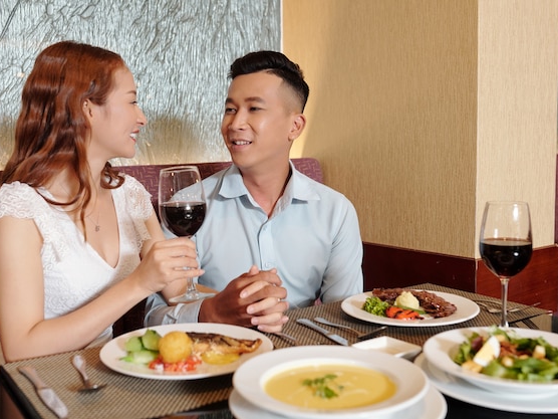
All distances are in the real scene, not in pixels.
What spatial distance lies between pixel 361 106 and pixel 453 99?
1.84ft

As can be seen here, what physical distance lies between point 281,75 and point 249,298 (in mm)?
1060

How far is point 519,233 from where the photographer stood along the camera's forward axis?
116 centimetres

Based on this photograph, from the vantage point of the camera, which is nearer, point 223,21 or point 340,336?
point 340,336

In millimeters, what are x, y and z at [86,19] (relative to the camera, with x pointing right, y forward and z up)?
(-801, 2477, 790)

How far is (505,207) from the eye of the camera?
116 centimetres

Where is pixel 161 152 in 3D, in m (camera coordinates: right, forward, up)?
(-0.54, 2.73, 0.26)

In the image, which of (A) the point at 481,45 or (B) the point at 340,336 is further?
(A) the point at 481,45

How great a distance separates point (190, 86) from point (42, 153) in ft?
4.05

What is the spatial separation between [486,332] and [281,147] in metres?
1.23

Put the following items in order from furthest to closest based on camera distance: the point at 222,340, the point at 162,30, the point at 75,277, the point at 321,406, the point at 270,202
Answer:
1. the point at 162,30
2. the point at 270,202
3. the point at 75,277
4. the point at 222,340
5. the point at 321,406

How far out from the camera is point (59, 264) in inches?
62.8

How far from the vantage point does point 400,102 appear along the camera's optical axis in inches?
104

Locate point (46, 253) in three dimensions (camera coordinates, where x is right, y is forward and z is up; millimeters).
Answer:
(-613, 1568, -117)

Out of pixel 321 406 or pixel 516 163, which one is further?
pixel 516 163

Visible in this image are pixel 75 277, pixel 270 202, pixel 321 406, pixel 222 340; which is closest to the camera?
pixel 321 406

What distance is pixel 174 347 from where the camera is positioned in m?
1.03

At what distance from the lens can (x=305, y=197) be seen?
210cm

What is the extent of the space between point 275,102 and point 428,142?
2.42 feet

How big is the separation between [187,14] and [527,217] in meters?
2.07

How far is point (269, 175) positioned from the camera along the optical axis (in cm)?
216

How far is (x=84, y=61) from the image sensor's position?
5.52ft

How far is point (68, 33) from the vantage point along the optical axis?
8.01 ft
